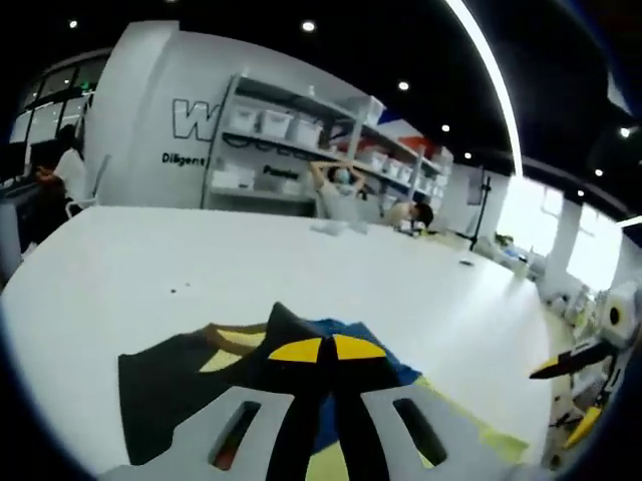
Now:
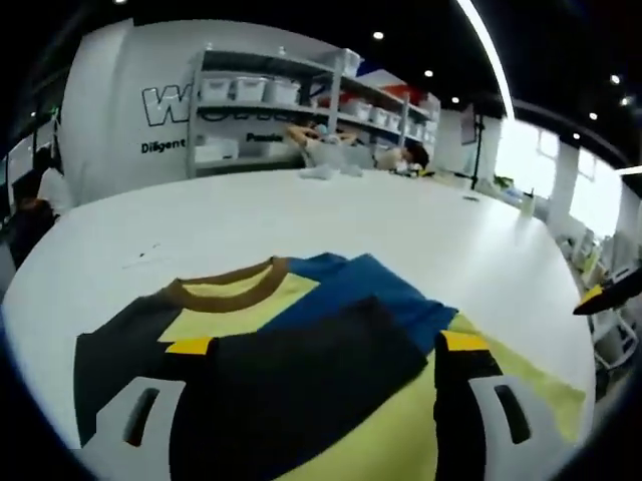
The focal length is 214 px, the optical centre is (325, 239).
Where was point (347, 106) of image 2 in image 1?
[363, 154]
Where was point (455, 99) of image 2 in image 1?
[468, 155]
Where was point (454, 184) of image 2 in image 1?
[454, 246]
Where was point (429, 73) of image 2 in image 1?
[446, 128]
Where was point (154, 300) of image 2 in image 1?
[193, 338]
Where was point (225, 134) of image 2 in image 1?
[244, 162]
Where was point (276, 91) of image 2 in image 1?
[299, 130]
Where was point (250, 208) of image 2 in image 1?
[266, 261]
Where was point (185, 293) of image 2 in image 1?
[219, 336]
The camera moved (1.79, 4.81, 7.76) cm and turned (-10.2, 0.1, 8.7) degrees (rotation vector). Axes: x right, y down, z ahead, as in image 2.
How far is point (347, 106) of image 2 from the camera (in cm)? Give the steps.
In image 1: (363, 154)
Lens distortion: too large to triangulate
Depth ≈ 243.6 cm
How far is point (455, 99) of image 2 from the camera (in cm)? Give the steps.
In image 1: (468, 155)
Lens distortion: too large to triangulate
Depth ≈ 376.9 cm
